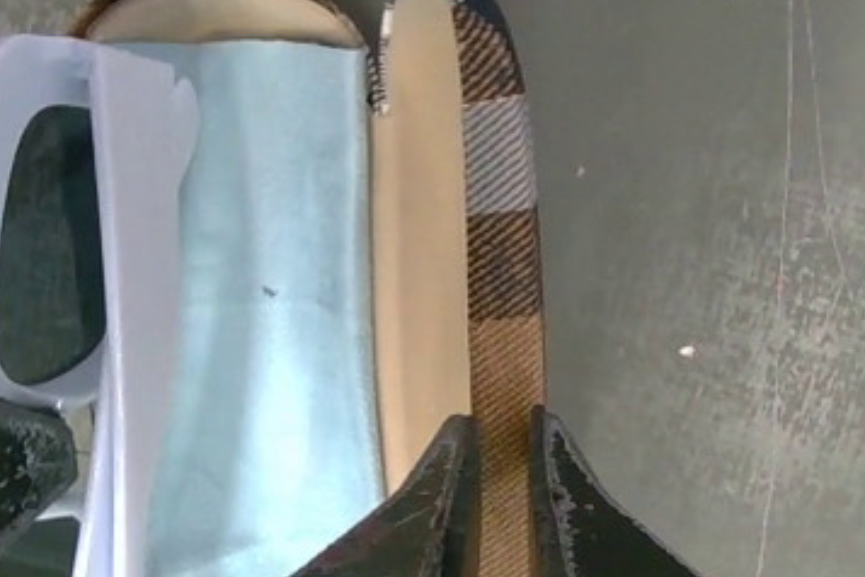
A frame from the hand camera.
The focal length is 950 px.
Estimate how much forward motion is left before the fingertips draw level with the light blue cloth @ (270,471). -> Around 20 mm to go.
